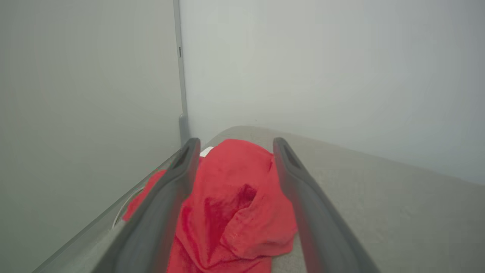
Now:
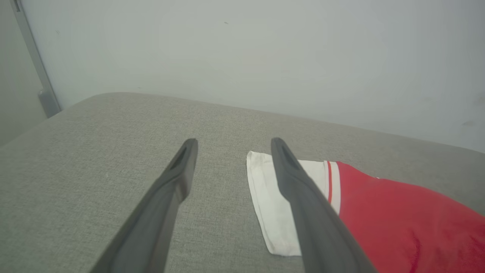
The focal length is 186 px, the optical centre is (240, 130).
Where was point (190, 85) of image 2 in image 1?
[305, 121]
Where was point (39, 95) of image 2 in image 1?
[179, 118]
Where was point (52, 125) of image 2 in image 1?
hidden
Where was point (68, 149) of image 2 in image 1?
hidden
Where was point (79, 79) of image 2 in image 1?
[210, 107]
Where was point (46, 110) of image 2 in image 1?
[181, 128]
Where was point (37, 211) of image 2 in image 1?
hidden
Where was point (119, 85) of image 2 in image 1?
[241, 115]
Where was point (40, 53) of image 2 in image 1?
[186, 85]
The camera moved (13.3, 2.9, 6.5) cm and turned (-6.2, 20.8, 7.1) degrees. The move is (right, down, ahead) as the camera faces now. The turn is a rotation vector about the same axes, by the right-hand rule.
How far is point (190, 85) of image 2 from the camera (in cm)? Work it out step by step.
Same point in image 1: (305, 121)
Lens distortion: small
Corrected for the turn = (305, 121) rotated by (6.2, -20.8, -7.1) degrees = (233, 98)
Disparity in x = 233 - 190 = 43 px
Pixels from centre = 233 - 240 = -7 px
Depth = (focal length * move right - pixels from centre * move ahead) / disparity = (186 * 13.3 - (-7) * 6.5) / 43 = (2473.8 - (-45.5)) / 43 = 2519.3 / 43 = 58.6 cm
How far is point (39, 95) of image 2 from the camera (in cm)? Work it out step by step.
Same point in image 1: (179, 118)
Lens distortion: too large to triangulate
Estimated depth: about 59.7 cm
